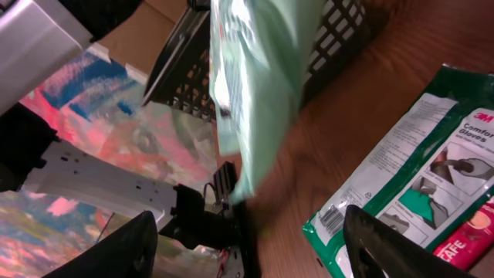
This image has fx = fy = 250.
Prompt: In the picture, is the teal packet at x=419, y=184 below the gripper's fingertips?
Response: no

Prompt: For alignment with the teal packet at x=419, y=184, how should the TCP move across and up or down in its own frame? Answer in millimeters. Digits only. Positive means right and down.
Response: 195, 92

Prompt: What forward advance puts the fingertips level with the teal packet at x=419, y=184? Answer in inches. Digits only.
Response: 6.4

